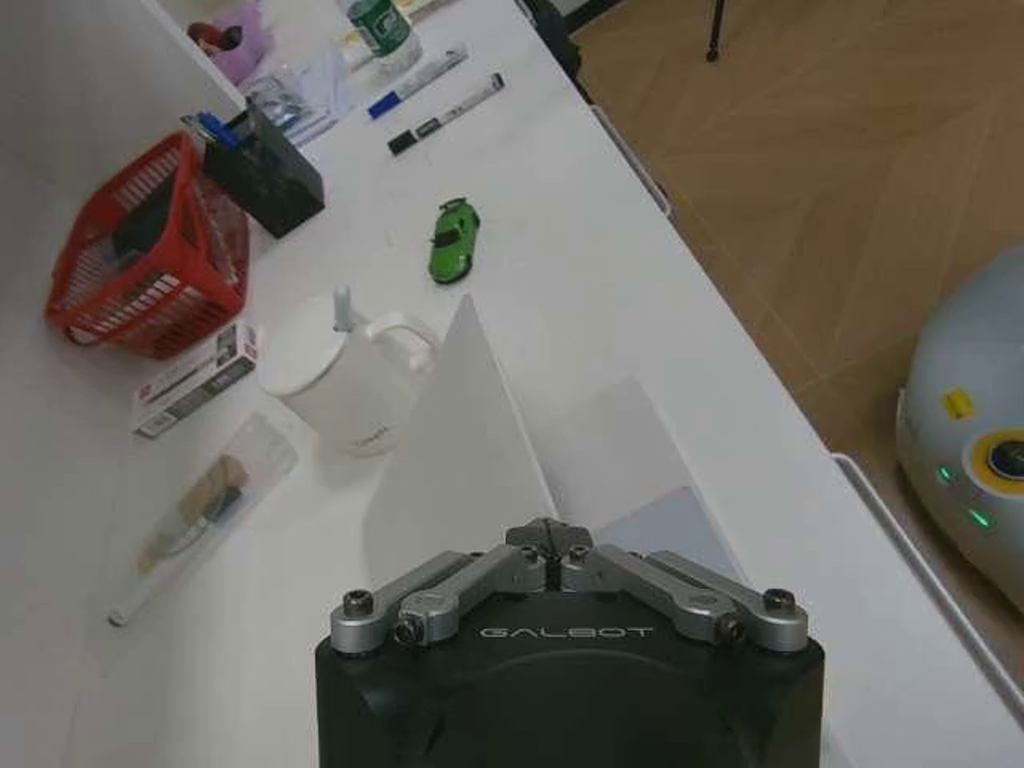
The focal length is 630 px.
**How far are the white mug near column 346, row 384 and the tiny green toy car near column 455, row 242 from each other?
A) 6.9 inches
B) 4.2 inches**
A

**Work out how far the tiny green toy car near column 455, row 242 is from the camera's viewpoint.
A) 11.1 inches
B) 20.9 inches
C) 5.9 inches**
B

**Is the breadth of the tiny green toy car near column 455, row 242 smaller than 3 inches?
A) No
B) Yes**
B

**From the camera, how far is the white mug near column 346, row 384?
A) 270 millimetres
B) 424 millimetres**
B

